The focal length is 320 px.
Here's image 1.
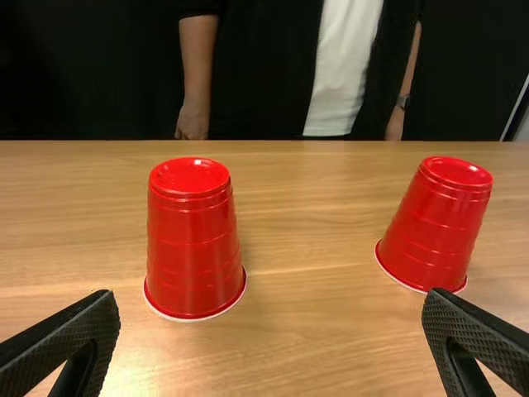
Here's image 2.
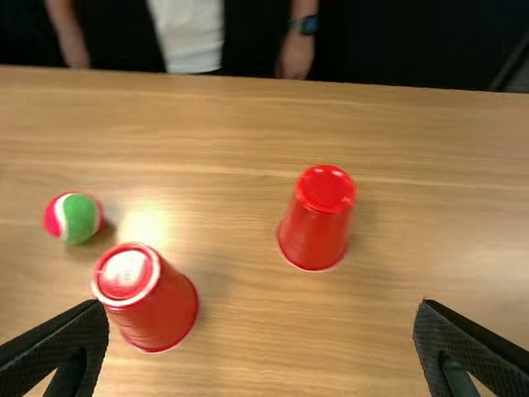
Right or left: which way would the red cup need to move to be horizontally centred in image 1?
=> left
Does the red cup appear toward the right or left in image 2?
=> left
